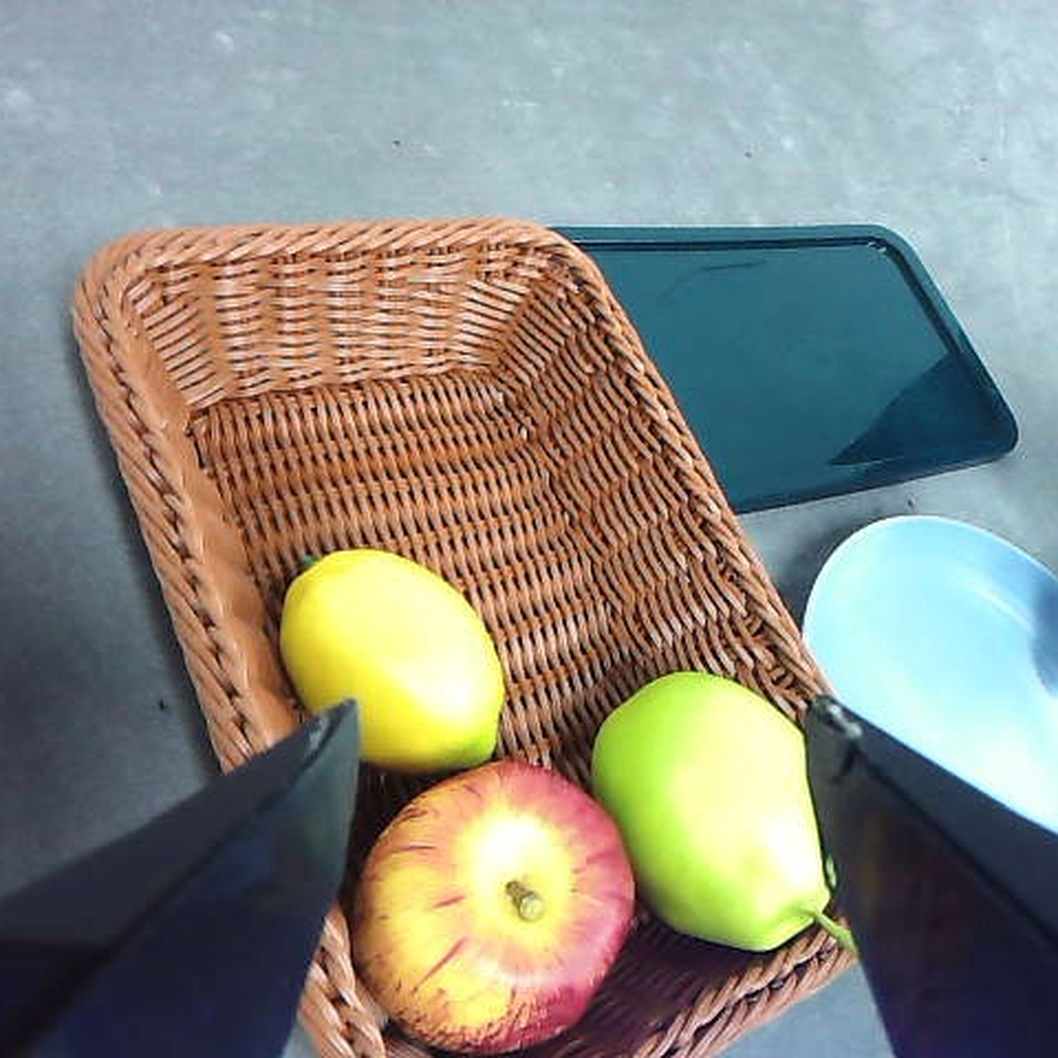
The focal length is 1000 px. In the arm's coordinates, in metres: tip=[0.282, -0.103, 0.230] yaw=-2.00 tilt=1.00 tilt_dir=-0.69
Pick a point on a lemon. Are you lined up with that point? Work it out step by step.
Lemon: at (395, 653)
Spot straight below the gripper: (306, 1028)
Offset right in the picture: about 0.000 m
Offset up in the picture: about 0.090 m
Picture right, in the arm's axes = (cos(yaw), sin(yaw)) = (cos(-2.00), sin(-2.00)) = (-0.416, -0.909)
Picture up, in the arm's axes = (-sin(yaw), cos(yaw)) = (0.909, -0.416)
Move = offset right * picture right + offset up * picture up = 0.000 * (-0.416, -0.909) + 0.090 * (0.909, -0.416) = (0.082, -0.037) m
Target = tip + move = (0.282, -0.103) + (0.082, -0.037) = (0.364, -0.140) m
Length of the move = sqrt(0.082^2 + (-0.037)^2) = 0.090 m
Lined up (within 0.02 m)? 0.090 >= 0.02, so no
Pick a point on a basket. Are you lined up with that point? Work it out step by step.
Basket: at (162, 422)
Spot straight below the gripper: (306, 1028)
Offset right in the picture: about -0.077 m
Offset up in the picture: about 0.149 m
Picture right, in the arm's axes = (cos(yaw), sin(yaw)) = (cos(-2.00), sin(-2.00)) = (-0.416, -0.909)
Picture up, in the arm's axes = (-sin(yaw), cos(yaw)) = (0.909, -0.416)
Move = offset right * picture right + offset up * picture up = -0.077 * (-0.416, -0.909) + 0.149 * (0.909, -0.416) = (0.167, 0.008) m
Target = tip + move = (0.282, -0.103) + (0.167, 0.008) = (0.449, -0.095) m
Length of the move = sqrt(0.167^2 + 0.008^2) = 0.167 m
Lined up (within 0.02 m)? 0.167 >= 0.02, so no
